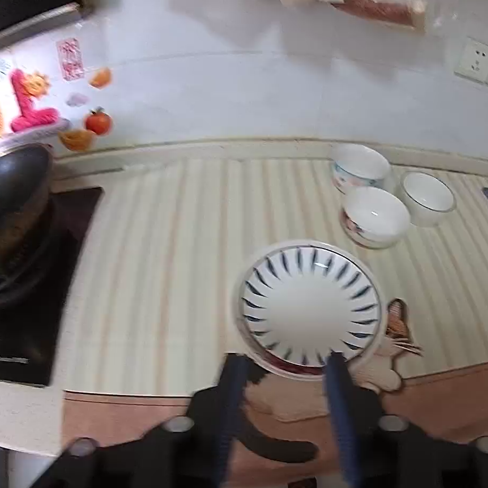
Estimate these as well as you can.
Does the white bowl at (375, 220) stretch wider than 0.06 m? yes
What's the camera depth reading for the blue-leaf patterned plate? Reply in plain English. Somewhere near 0.457 m.
